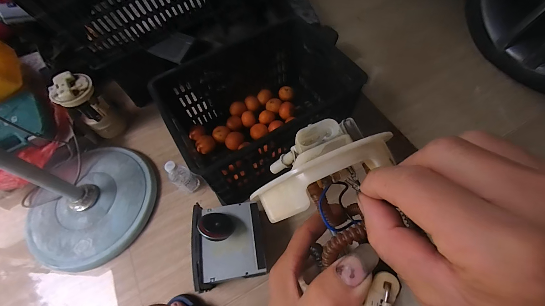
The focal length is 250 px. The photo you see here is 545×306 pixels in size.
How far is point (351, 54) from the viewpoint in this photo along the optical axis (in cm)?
106.2

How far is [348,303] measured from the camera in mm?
133

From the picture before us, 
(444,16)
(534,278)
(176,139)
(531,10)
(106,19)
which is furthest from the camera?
(444,16)

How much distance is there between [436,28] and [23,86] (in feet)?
4.659

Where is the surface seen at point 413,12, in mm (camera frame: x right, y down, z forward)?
(534, -533, 949)

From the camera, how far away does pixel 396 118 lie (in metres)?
0.921

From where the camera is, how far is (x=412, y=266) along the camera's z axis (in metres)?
0.121

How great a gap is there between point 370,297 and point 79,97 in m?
0.884

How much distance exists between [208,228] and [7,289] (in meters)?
0.627

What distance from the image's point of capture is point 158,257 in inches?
28.64

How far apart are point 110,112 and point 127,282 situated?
0.542 metres

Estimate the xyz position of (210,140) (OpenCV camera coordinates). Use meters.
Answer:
(-0.208, -0.042, 0.843)

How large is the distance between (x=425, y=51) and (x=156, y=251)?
1180 millimetres

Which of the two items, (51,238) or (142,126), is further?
(142,126)

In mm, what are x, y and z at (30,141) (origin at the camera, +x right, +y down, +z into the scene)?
(-698, -34, 722)

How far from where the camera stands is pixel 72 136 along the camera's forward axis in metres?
0.782

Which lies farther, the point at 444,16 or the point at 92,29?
the point at 444,16

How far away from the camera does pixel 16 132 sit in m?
0.708

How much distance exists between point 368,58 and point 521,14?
46.6 centimetres

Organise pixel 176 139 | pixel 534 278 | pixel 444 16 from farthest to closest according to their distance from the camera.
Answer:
pixel 444 16 > pixel 176 139 > pixel 534 278

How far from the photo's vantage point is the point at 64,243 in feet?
2.352

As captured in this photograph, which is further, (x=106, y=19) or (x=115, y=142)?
(x=115, y=142)

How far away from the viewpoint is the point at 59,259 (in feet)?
2.295
